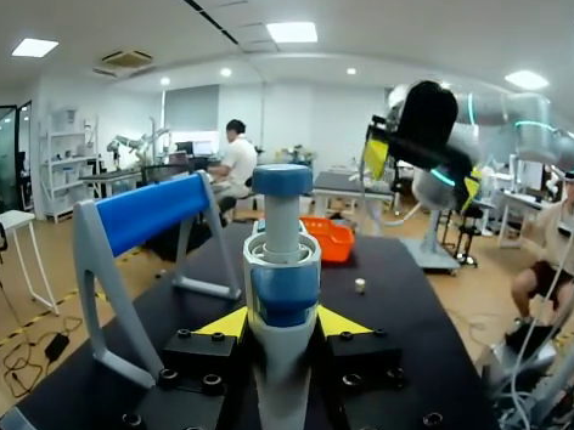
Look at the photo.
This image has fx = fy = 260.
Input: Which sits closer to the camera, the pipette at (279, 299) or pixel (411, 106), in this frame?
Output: It looks like the pipette at (279, 299) is nearer.
